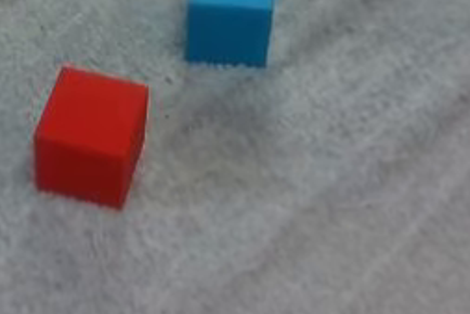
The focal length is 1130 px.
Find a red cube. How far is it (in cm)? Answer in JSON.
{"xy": [90, 136], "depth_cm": 45.3}
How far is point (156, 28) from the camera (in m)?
0.541
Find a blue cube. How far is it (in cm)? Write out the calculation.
Pixel: (233, 8)
Edges: (186, 4), (273, 10)
Size in the image = sqrt((273 - 186)^2 + (10 - 4)^2) = 87 px
Actual size: about 3.9 cm
Distance from the camera = focal length * actual size / size in the image = 1130 * 3.9 / 87 = 50.7 cm
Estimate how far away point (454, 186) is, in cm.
46.4
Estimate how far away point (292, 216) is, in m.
0.457
